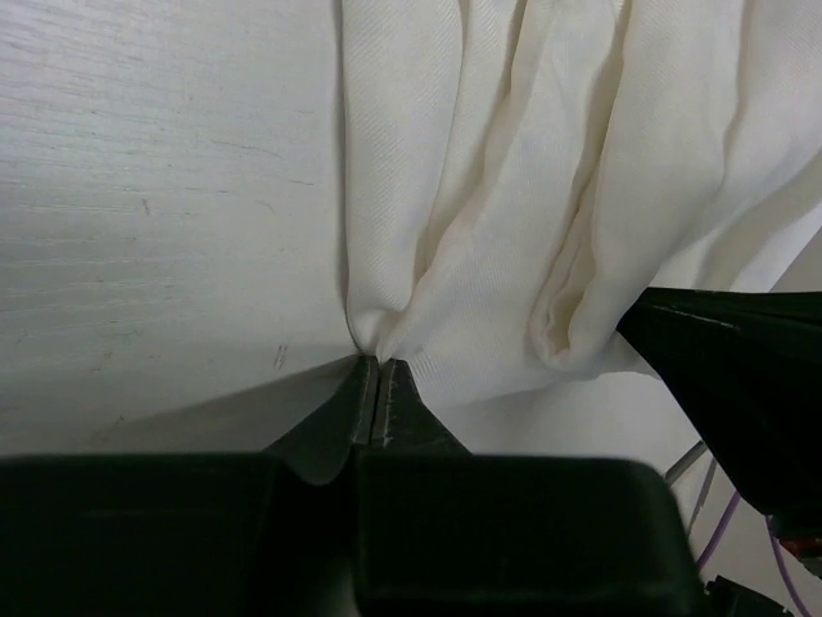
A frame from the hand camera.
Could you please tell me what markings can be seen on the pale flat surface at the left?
Small scratches and scuff marks

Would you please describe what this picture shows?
A close-up view shows dark gripper fingers at the edge of a folded, off-white cloth on a pale, scratched surface, with another black device and some thin cables at the right.

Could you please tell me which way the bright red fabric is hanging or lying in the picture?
The fabric is white or cream, not red.

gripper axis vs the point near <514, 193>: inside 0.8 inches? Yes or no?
no

